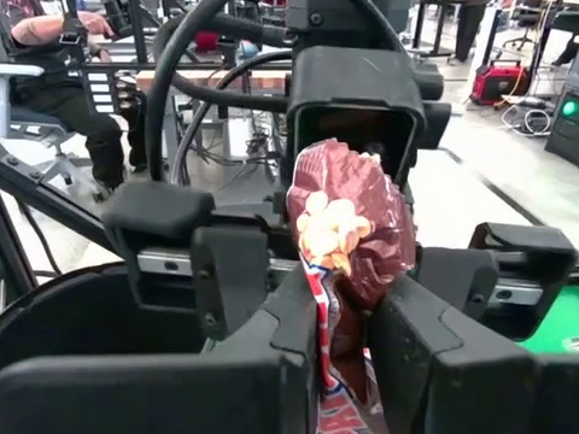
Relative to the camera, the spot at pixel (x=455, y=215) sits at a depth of 91.3 inches.
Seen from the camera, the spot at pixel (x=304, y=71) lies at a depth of 5.6 inches.
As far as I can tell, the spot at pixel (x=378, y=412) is 3.6 inches from the camera.
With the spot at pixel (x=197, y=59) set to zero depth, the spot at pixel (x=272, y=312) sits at -65.2 inches.
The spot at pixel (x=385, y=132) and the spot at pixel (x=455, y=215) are 93.5 inches apart.
